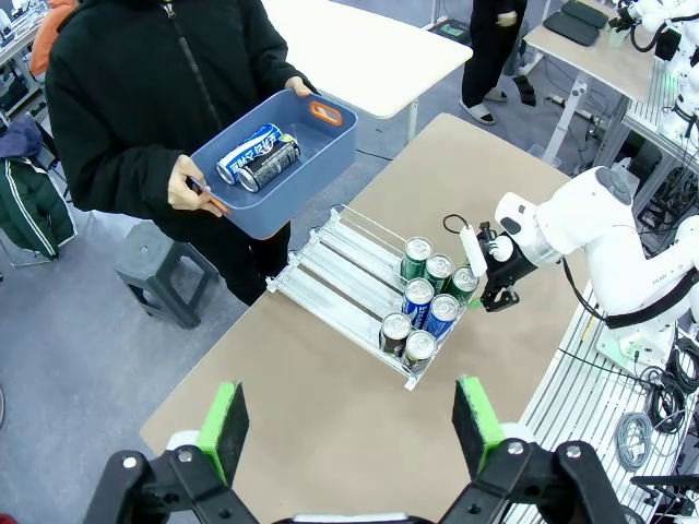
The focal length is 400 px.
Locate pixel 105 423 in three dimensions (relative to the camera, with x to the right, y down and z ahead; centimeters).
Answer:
(-116.9, 75.7, 150.5)

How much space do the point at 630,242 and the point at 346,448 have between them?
1.959ft

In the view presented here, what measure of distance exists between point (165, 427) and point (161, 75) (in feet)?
2.26

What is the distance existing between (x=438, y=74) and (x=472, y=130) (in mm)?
318

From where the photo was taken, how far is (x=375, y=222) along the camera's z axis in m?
0.93

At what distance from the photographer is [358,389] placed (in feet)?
2.44

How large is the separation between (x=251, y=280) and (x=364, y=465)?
84.0cm

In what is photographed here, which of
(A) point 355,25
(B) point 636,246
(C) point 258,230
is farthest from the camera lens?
(A) point 355,25

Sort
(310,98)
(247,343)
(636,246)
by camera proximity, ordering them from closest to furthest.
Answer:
1. (636,246)
2. (310,98)
3. (247,343)

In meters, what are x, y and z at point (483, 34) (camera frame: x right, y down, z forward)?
(0.741, -1.290, 1.861)

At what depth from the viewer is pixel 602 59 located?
4.491ft

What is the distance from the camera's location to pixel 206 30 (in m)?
0.62

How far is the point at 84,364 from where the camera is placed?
1652mm

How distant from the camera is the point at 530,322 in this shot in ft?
2.60

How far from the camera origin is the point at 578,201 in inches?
18.44

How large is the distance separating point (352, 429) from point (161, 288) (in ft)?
3.71

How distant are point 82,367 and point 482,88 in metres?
2.81

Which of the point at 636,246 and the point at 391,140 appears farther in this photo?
the point at 391,140

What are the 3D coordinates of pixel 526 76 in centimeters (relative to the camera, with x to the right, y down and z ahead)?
(141.1, -150.3, 269.5)

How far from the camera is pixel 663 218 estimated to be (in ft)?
5.52

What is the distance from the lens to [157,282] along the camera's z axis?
1.46 metres

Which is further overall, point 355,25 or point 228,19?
point 355,25

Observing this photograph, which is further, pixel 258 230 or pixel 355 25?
pixel 355 25
